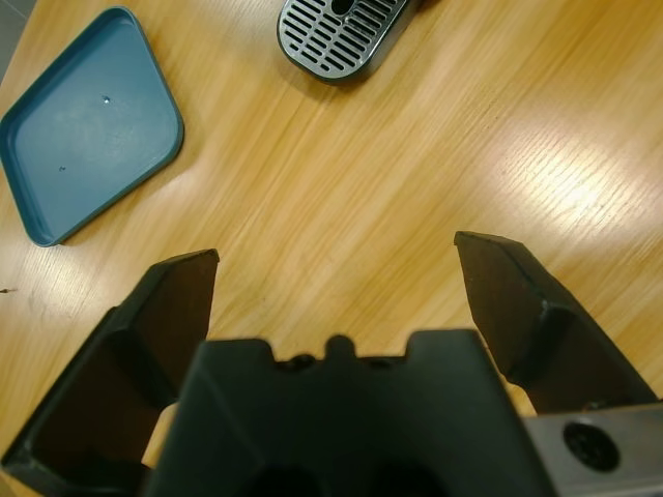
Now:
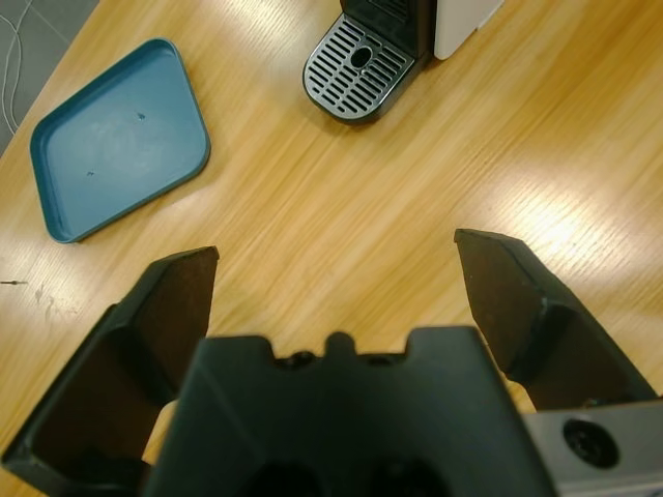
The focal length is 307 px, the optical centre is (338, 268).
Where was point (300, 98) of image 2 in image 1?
[278, 59]
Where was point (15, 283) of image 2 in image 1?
[6, 291]
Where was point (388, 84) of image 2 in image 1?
[378, 31]
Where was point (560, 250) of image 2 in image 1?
[586, 214]
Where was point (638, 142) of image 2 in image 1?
out of view
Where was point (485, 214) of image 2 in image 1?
[498, 179]
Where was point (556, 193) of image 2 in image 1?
[580, 148]
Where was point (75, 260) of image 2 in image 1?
[61, 263]
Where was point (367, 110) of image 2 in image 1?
[355, 65]
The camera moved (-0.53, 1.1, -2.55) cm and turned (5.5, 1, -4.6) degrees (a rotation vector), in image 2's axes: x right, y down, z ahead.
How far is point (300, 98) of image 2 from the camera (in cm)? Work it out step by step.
Match in image 1: (278, 59)
Lens distortion: small
Without the rotation = (278, 59) rotated by (-5.5, -1, 4.6) degrees = (291, 95)
Disparity in x = 291 - 300 = -9 px, too small to triangulate
Estimated depth ≈ 30.4 cm
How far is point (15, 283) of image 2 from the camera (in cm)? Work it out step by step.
Match in image 1: (6, 291)
Lens distortion: too large to triangulate
Estimated depth ≈ 39.2 cm
